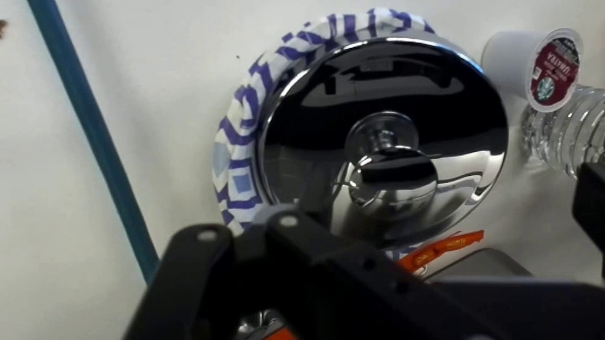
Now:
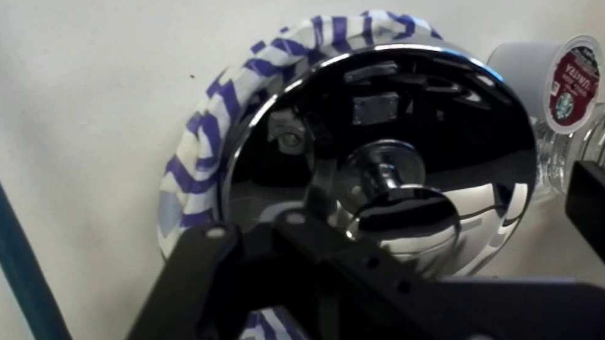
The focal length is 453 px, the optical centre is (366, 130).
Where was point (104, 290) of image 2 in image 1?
[170, 216]
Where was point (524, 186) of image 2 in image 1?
[500, 154]
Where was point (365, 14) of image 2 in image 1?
[370, 12]
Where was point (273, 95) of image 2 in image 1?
[298, 74]
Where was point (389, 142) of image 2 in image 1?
[390, 113]
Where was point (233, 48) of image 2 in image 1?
[268, 35]
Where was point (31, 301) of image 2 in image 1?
[128, 213]
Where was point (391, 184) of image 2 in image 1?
[389, 146]
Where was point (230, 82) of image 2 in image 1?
[266, 63]
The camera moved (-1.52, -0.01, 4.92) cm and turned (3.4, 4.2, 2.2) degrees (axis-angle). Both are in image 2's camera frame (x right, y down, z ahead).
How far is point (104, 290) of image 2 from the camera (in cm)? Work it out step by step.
Match in image 1: (170, 216)
Lens distortion: small
With the camera's turn undone = (170, 216) rotated by (-3.4, -4.2, -2.2) degrees = (130, 256)
Disparity in y = 256 - 290 = -34 px
Pixels from centre = 256 - 130 = 126 px
Depth = (focal length × move down - pixels from centre × move ahead) / disparity = (453 × (-0.01) - 126 × 4.92) / (-34) = (-4.53 - 619.92) / (-34) = -624.45 / (-34) = 18.4 cm
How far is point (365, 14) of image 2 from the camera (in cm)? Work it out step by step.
Match in image 1: (370, 12)
Lens distortion: small
With the camera's turn undone = (370, 12) rotated by (-3.4, -4.2, -2.2) degrees = (333, 41)
Disparity in x = 333 - 365 = -32 px
Pixels from centre = 333 - 366 = -33 px
Depth = (focal length × move right - pixels from centre × move ahead) / disparity = (453 × (-1.52) - (-33) × 4.92) / (-32) = (-688.56 - (-162.36)) / (-32) = -526.2 / (-32) = 16.4 cm
